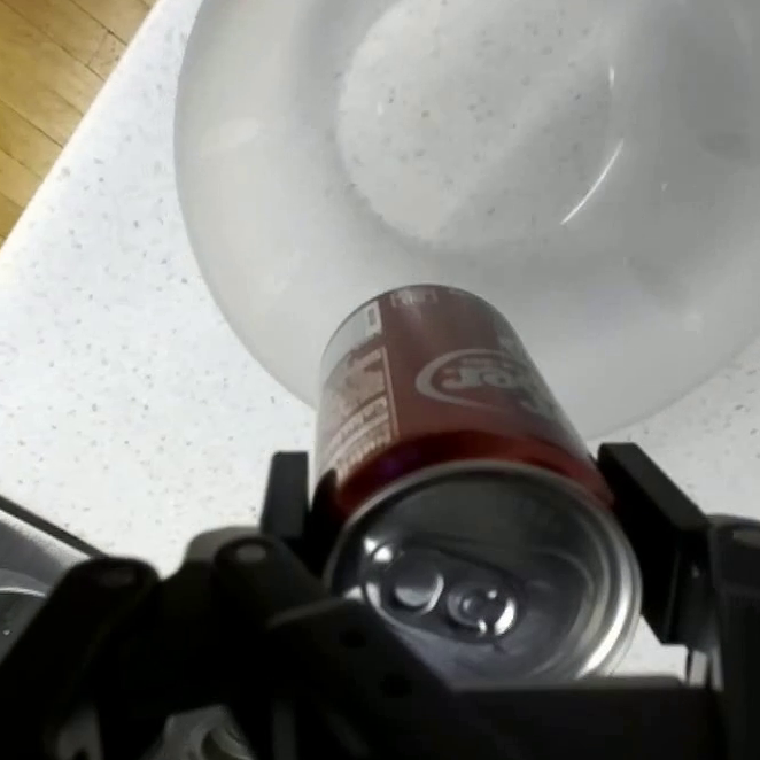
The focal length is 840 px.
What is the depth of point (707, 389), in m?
0.375
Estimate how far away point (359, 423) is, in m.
0.156
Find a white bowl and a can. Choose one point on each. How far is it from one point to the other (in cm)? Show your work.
White bowl: at (575, 156), depth ~ 33.0 cm
Can: at (483, 555), depth ~ 14.0 cm
Gap in the image plane ~ 14.7 cm
Depth gap = 33.0 - 14.0 = 19.0 cm
Total distance = sqrt(gap in the image plane**2 + depth gap**2) = sqrt(14.7**2 + 19.0**2) = 24.0 cm
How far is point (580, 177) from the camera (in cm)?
33.3
